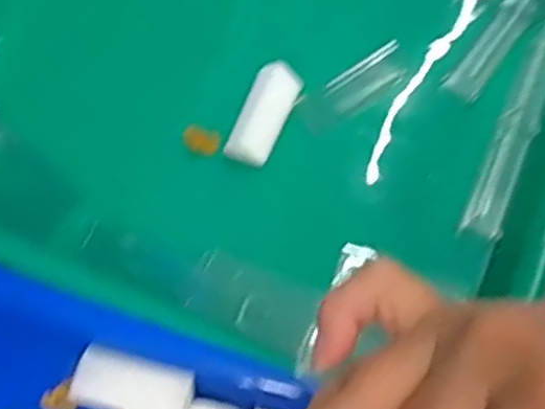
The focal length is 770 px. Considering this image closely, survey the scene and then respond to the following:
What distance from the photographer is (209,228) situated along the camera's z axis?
0.334 m

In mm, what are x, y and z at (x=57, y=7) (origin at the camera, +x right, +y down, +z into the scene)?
(-109, -99, 385)

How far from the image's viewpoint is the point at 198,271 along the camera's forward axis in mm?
320

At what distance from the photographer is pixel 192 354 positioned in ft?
0.970

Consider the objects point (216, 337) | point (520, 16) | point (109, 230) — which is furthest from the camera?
point (520, 16)

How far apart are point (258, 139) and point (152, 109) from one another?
6.2 centimetres

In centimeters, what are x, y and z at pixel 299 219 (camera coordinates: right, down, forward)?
(1.2, 0.6, 33.6)

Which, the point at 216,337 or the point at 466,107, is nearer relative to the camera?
the point at 216,337

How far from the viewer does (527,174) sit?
345 mm

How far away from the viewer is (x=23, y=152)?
1.166ft

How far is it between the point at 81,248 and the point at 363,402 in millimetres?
163

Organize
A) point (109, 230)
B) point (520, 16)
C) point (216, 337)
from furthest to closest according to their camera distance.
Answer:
point (520, 16), point (109, 230), point (216, 337)

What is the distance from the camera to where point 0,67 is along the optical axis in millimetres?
368

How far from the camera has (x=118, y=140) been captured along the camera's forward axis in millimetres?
366

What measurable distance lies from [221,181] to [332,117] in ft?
0.200

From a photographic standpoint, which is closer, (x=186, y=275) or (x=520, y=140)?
(x=186, y=275)

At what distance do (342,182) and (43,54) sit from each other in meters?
0.161

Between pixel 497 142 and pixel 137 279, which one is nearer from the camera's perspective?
pixel 137 279

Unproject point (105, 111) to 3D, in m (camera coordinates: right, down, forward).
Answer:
(-0.082, -0.045, 0.373)

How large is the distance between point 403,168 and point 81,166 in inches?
5.82

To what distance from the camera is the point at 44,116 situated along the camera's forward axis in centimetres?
36.6

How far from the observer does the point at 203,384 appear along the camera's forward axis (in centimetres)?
29.1
